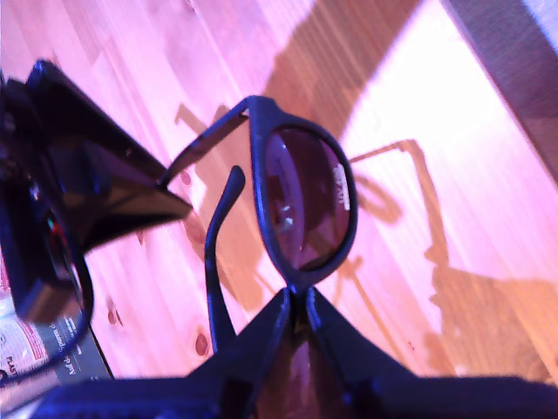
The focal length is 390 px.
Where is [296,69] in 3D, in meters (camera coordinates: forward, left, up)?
(0.247, -0.007, 0.090)

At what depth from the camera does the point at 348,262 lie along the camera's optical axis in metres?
0.250

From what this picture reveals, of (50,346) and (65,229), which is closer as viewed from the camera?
(65,229)

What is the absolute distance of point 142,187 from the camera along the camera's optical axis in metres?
0.176

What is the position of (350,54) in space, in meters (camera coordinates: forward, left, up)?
(0.224, -0.037, 0.090)

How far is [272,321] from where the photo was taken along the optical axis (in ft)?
0.347

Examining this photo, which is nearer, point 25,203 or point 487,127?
point 25,203

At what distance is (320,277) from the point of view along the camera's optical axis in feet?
0.439

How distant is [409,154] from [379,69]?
49 millimetres

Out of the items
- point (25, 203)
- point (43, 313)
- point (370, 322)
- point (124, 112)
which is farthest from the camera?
point (124, 112)

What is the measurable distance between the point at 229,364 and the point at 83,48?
1.325 ft

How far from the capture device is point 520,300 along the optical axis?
0.642 ft

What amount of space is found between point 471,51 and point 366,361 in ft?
0.545

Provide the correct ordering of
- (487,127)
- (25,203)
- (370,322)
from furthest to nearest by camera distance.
(370,322) → (487,127) → (25,203)

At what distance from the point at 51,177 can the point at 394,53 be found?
0.565ft

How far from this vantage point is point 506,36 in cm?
77.2

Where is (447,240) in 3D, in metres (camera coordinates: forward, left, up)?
(0.211, -0.087, -0.014)

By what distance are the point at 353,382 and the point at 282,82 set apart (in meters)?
0.215

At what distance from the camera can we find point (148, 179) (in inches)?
7.28

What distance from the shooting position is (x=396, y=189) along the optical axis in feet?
0.729

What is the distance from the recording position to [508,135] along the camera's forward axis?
18.5 centimetres

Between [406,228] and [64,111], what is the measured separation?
0.619ft

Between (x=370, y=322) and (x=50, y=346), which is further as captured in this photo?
(x=50, y=346)
